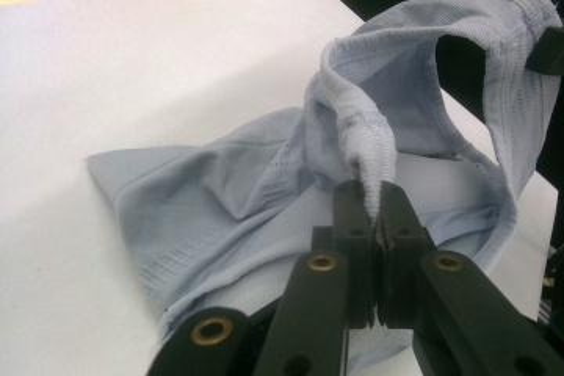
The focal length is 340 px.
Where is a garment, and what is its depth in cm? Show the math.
Pixel: (220, 202)
Opposite edges: (115, 206), (549, 115)
Size in the image = sqrt((549 - 115)^2 + (206 - 115)^2) = 443 px
Real size: about 27.0 cm
Depth = focal length * real size / size in the image = 340 * 27.0 / 443 = 20.7 cm
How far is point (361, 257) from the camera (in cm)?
8.1
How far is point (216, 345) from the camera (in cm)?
5.4
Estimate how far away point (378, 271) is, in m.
0.09
